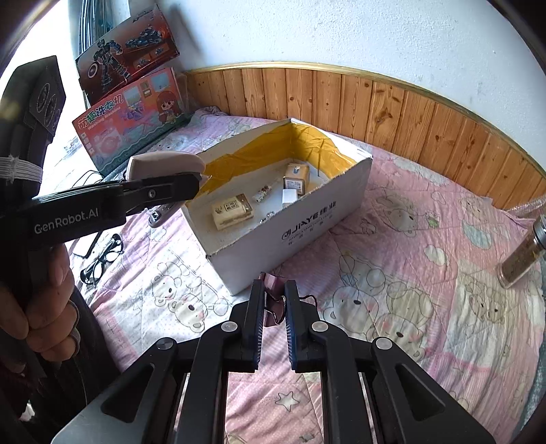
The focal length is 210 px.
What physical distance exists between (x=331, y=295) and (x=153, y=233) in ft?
1.21

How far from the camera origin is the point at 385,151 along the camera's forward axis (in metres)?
0.52

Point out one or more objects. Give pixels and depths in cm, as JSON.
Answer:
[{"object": "stapler", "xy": [164, 164], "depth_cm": 12.4}, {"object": "small dark pink binder clip", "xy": [275, 290], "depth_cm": 12.3}, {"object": "box", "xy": [307, 222], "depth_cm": 29.6}]

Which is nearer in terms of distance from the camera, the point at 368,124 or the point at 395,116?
the point at 395,116

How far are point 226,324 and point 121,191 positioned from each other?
7.6 cm

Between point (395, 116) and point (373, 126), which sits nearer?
point (395, 116)

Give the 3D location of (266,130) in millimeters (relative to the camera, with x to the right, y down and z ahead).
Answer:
(-13, -220, 419)

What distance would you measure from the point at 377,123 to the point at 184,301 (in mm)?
647

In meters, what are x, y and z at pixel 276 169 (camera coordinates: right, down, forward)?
(0.009, -0.149, 0.491)

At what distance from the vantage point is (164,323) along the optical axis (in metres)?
0.28

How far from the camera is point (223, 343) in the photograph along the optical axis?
6.9 centimetres

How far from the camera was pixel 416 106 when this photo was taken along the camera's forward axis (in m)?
0.39

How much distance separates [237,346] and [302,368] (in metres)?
0.03

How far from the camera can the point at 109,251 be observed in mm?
367

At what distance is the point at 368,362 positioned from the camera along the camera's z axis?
0.06 metres

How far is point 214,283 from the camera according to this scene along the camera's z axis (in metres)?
0.32

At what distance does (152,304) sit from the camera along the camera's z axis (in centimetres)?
29.8

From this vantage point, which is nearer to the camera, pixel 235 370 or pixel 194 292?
pixel 235 370
